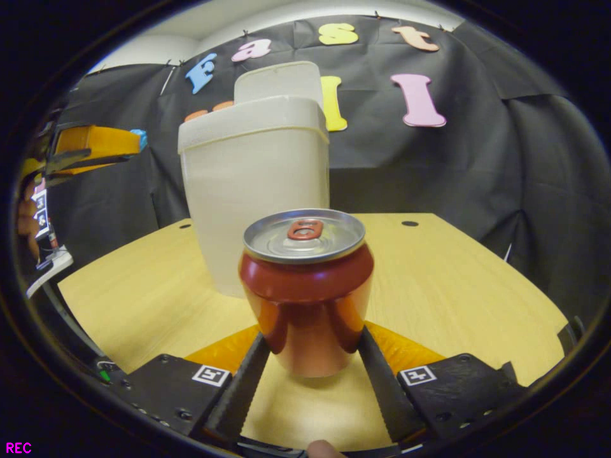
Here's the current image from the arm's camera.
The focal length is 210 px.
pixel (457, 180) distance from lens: 566 mm
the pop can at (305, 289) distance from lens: 74 mm
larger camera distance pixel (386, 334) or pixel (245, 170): Pixel (245, 170)
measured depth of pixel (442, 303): 215 mm
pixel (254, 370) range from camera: 84 mm
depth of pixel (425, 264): 326 mm
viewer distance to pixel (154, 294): 287 mm
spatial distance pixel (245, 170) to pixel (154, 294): 316 mm
